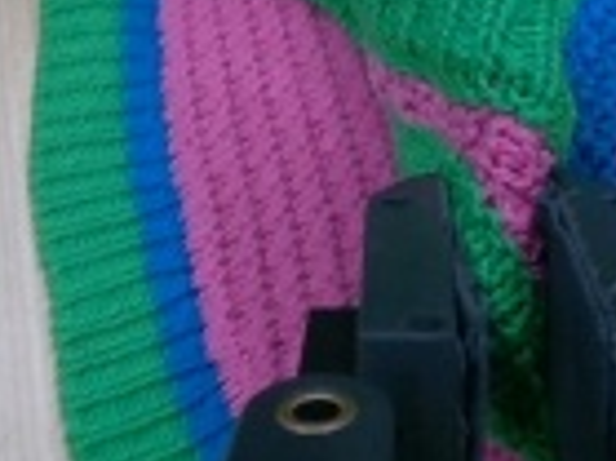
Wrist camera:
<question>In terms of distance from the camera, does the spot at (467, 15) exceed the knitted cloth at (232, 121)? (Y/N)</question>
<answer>N</answer>
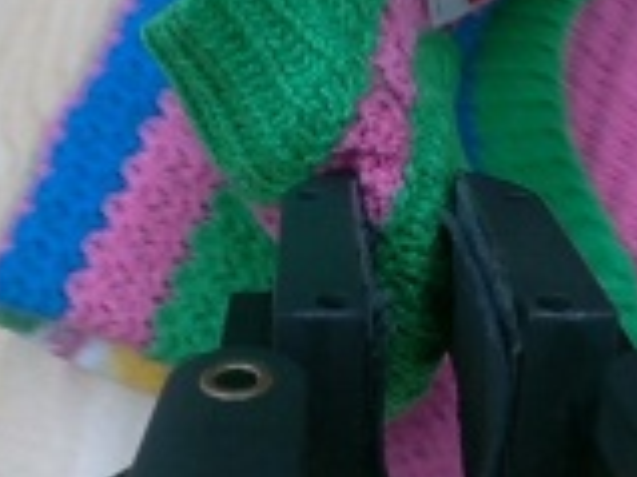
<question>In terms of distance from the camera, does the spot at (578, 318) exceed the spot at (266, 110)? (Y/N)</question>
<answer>N</answer>
